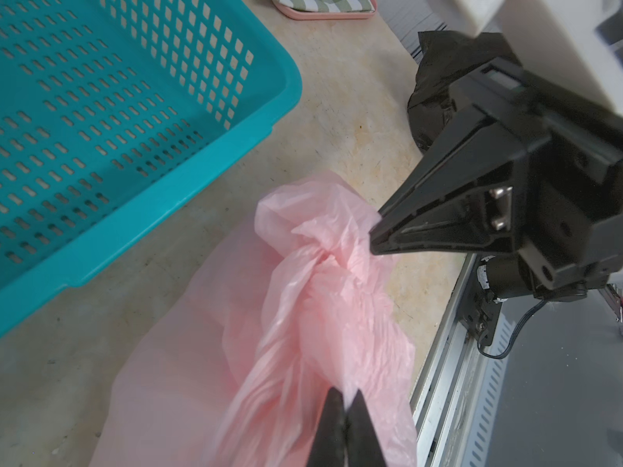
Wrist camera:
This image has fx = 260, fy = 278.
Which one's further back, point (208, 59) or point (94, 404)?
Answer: As for point (208, 59) and point (94, 404), the farther away is point (208, 59).
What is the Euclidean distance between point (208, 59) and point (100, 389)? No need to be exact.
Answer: The vector from point (208, 59) to point (100, 389) has a length of 0.25 meters.
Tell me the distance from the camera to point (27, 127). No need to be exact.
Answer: Looking through the camera, point (27, 127) is about 0.21 meters away.
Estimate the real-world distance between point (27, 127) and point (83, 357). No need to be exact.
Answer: The actual distance between point (27, 127) and point (83, 357) is close to 0.16 meters.
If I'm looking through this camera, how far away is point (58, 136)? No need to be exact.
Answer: Point (58, 136) appears at a camera distance of 0.22 meters.
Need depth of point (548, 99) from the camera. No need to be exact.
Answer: The distance from the camera to point (548, 99) is 0.10 meters.
